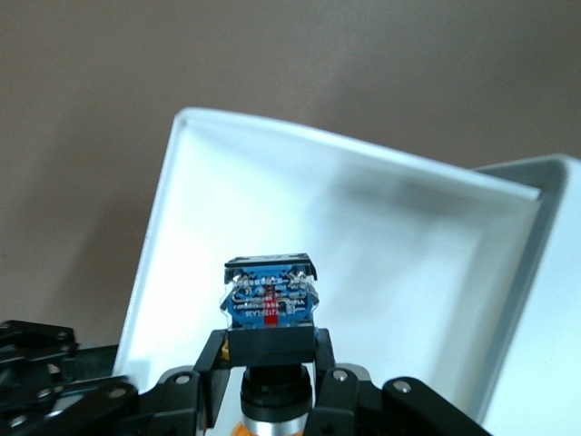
(1) I'd like to know which is nearer the camera: the spot at pixel (415, 234) or the button at (270, 308).
Solution: the button at (270, 308)
(2) How far from the camera would you say the white tray at (363, 253) is? No need to be exact.
Solution: 22cm
(3) How far away does the spot at pixel (233, 187) sit from the point where this was shot? No need to be exact.
Solution: 22cm
(4) Is the spot at pixel (528, 148) in front of the spot at pixel (156, 392), as seen from the camera? Return a boolean.
Solution: false
(5) Could you estimate how far the spot at pixel (97, 149) is from the camera? No need to be exact.
Solution: 44cm
